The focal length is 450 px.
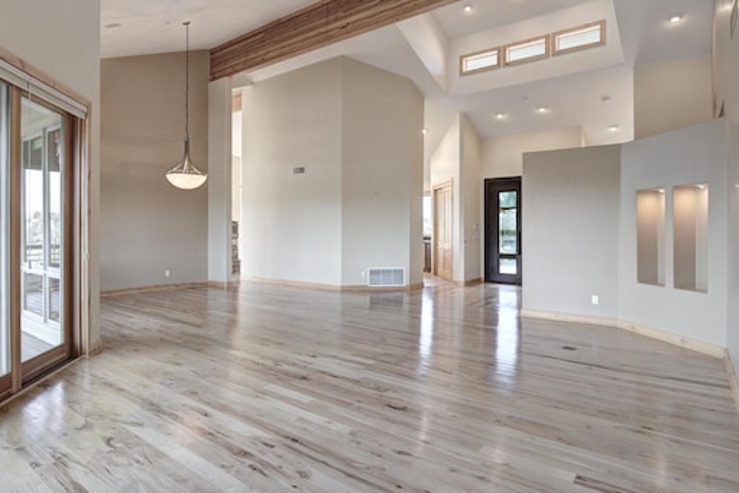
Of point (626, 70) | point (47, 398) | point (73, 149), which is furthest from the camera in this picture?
point (626, 70)

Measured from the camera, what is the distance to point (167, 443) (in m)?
2.64

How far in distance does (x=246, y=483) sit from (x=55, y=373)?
8.42 feet

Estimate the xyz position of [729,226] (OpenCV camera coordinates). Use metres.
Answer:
(3.20, -0.19, 4.05)

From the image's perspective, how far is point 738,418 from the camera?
3119 millimetres

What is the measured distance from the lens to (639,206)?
5.74m

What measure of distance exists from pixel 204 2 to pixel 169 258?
16.0ft

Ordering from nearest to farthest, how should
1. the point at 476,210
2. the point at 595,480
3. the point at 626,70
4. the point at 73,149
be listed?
the point at 595,480 → the point at 73,149 → the point at 626,70 → the point at 476,210

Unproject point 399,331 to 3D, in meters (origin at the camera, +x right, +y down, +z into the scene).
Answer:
(0.37, 1.04, 5.60)

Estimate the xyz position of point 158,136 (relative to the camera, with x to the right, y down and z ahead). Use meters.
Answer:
(-4.08, -2.13, 8.41)

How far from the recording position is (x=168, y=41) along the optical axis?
753cm

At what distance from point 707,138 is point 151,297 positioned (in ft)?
27.1

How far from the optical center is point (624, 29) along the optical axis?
6045 millimetres

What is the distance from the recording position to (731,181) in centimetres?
392

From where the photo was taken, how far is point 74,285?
163 inches

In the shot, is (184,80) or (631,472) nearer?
(631,472)

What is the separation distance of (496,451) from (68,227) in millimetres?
4012

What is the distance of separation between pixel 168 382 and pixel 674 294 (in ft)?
17.4

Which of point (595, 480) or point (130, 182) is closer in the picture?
point (595, 480)

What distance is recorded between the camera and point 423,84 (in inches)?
360

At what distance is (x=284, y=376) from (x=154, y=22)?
544 cm

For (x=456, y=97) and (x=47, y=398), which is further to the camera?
(x=456, y=97)

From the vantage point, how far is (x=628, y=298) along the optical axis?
19.1ft
